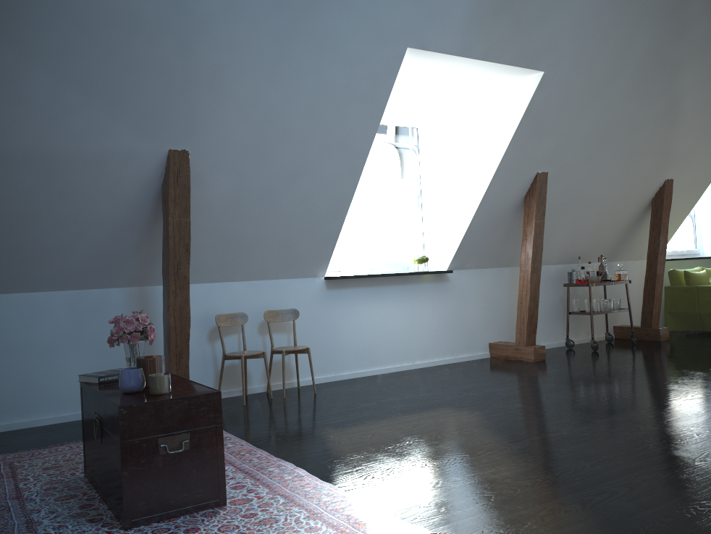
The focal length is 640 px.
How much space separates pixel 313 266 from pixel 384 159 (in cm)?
682

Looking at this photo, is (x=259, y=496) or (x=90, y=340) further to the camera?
(x=90, y=340)

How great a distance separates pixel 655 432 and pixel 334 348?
9.74 ft

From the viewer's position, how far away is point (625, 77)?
5934 millimetres

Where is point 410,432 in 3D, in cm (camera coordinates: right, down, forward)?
(33, 99, 382)

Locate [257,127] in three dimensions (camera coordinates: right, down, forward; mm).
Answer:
(-693, -982, 4535)

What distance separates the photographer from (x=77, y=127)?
13.0ft

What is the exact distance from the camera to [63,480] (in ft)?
10.6

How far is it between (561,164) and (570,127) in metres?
0.43

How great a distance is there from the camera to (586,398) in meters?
4.52

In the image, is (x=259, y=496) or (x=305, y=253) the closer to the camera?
(x=259, y=496)

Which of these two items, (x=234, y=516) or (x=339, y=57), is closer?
(x=234, y=516)

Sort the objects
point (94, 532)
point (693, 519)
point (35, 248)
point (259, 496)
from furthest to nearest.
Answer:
point (35, 248)
point (259, 496)
point (94, 532)
point (693, 519)

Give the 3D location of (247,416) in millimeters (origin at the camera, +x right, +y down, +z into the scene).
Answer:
(-764, 1053, 4528)

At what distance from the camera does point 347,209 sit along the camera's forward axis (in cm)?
543

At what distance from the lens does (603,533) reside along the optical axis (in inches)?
89.2

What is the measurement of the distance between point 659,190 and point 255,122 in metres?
5.13

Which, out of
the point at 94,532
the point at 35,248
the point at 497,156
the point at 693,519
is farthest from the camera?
the point at 497,156

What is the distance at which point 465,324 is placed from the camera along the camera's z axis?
6715 mm

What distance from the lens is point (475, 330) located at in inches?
267

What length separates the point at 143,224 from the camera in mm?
4624

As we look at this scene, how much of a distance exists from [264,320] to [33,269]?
1.85 meters

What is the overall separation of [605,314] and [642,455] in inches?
186
